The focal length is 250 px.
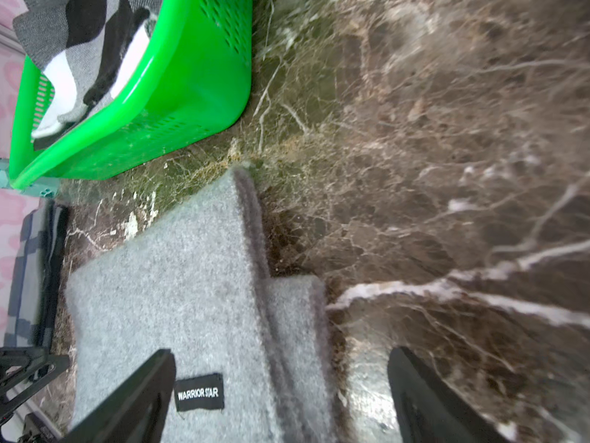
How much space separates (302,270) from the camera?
17.5 cm

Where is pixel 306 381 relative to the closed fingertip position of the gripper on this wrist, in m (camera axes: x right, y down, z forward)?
(0.012, 0.031, 0.042)

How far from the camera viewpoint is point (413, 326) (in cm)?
13.6

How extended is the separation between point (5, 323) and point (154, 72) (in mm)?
783

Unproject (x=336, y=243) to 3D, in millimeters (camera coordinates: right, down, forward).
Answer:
(26, 14, 164)

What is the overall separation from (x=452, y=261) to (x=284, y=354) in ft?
0.329

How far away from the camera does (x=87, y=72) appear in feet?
0.861

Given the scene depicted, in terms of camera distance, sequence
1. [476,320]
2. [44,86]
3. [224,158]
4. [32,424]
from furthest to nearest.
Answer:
[32,424]
[44,86]
[224,158]
[476,320]

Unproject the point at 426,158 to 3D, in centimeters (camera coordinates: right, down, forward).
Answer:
(7.2, -3.3, 14.3)

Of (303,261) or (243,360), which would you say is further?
(303,261)

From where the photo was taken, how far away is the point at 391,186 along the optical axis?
0.151 m

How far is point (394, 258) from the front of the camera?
14.5 centimetres

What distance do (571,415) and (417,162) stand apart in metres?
0.117

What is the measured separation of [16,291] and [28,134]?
14.63 inches

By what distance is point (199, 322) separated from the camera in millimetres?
166

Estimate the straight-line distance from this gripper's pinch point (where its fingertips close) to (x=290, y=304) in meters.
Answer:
0.049

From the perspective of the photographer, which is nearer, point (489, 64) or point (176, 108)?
point (489, 64)

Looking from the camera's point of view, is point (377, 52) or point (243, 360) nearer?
point (243, 360)

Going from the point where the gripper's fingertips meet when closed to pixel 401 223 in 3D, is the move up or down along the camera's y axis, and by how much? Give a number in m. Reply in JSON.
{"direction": "up", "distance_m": 0.050}

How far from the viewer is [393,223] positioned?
14.8cm

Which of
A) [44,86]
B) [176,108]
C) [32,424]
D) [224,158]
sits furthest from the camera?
[32,424]

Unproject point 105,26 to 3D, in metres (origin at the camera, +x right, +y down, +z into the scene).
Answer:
(-0.199, -0.190, 0.246)

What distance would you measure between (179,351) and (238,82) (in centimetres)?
19.5

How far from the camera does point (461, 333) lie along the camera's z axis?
12.6 cm

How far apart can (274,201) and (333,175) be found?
0.050 metres

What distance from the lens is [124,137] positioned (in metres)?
0.201

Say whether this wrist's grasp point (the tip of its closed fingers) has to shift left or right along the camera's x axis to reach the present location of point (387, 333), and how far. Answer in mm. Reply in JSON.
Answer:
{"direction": "right", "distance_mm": 57}
